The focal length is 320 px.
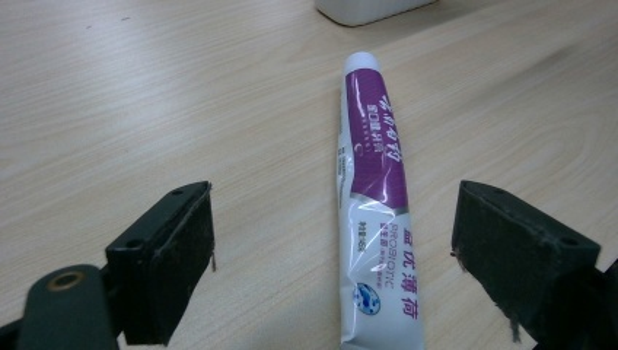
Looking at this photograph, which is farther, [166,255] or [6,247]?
[6,247]

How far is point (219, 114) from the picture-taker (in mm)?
223

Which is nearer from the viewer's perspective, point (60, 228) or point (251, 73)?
point (60, 228)

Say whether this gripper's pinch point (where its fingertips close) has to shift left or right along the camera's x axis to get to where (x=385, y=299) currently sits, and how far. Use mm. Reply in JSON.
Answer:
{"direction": "right", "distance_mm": 21}

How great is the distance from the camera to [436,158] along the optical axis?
0.668 ft

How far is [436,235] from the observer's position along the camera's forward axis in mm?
168

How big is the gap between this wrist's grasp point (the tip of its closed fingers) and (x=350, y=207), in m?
0.04

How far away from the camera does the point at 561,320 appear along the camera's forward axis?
66 mm

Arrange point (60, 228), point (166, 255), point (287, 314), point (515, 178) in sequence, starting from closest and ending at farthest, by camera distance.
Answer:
point (166, 255), point (287, 314), point (60, 228), point (515, 178)

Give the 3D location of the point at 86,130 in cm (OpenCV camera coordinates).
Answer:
(-14.8, -3.0, 20.9)

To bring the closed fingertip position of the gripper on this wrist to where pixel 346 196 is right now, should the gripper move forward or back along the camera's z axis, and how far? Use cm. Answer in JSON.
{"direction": "forward", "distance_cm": 5.0}

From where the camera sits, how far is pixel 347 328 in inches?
4.57

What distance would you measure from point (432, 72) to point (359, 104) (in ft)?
0.35

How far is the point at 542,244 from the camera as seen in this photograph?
6.7 centimetres

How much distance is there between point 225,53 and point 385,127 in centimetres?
16.8

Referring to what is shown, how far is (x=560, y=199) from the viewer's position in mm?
186

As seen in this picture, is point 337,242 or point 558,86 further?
point 558,86

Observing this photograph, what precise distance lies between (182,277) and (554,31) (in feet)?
1.33

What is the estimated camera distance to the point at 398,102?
238 mm

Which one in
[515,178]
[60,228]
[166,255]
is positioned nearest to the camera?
[166,255]

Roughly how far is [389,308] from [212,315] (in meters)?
0.08

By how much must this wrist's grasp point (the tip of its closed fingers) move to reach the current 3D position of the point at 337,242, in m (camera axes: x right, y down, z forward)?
(0.005, 0.028, 0.051)

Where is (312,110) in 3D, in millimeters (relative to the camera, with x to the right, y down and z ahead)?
(2, -47, 229)

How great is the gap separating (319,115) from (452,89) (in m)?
0.11

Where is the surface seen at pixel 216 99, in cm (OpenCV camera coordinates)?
(-6.9, -5.6, 23.3)

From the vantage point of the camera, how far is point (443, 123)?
0.739 feet

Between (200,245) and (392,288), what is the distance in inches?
3.28
